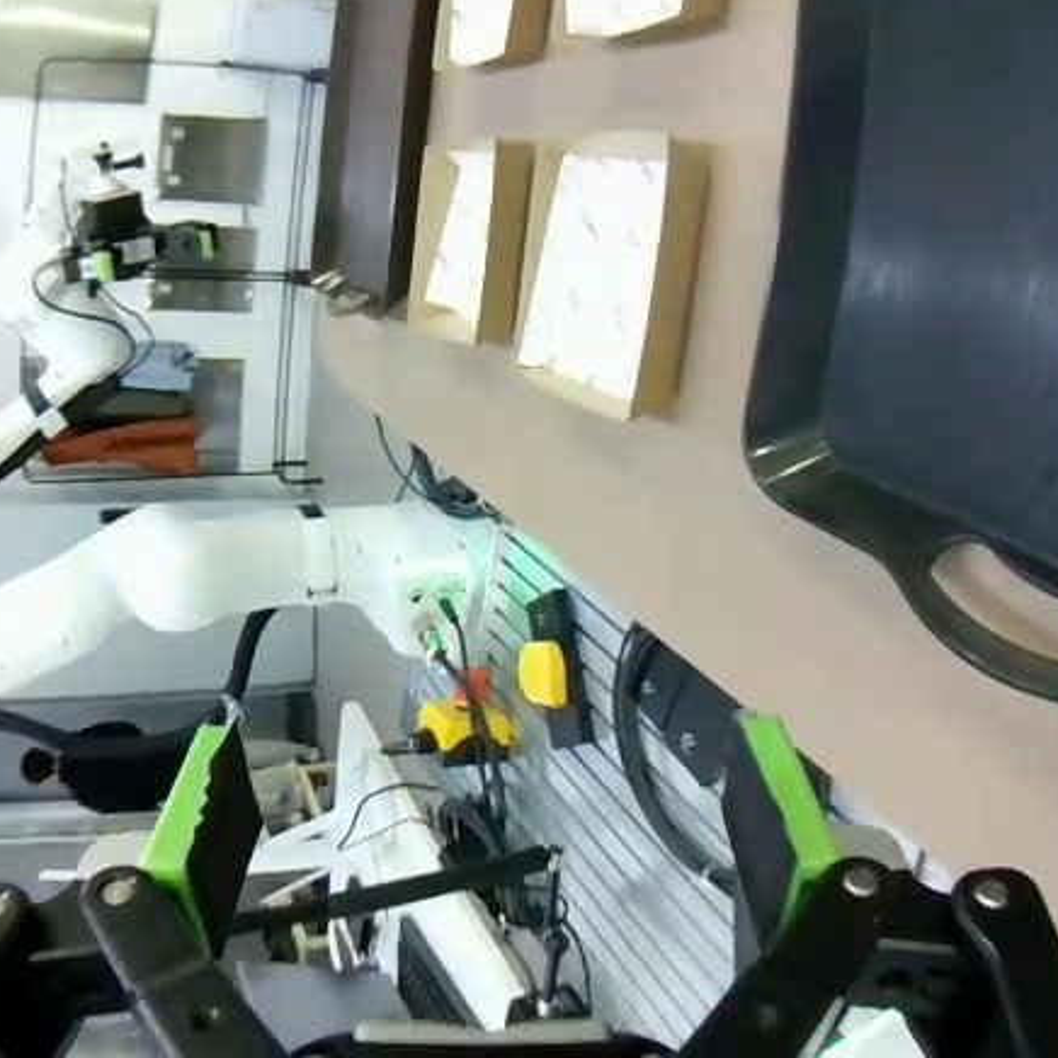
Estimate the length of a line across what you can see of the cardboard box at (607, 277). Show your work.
Actual size: about 14.7 cm
Endpoints: (589, 409), (627, 135)
Size in pixels = sqrt((627 - 589)^2 + (409 - 135)^2) = 277 px
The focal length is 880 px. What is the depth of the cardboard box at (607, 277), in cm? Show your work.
Depth = focal length * actual size / size in pixels = 880 * 14.7 / 277 = 46.7 cm
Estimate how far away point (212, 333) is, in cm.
414.4
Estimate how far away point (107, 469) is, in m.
4.12
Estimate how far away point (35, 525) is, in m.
4.04
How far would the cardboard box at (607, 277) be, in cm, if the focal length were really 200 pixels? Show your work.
Depth = focal length * actual size / size in pixels = 200 * 14.7 / 277 = 10.6 cm
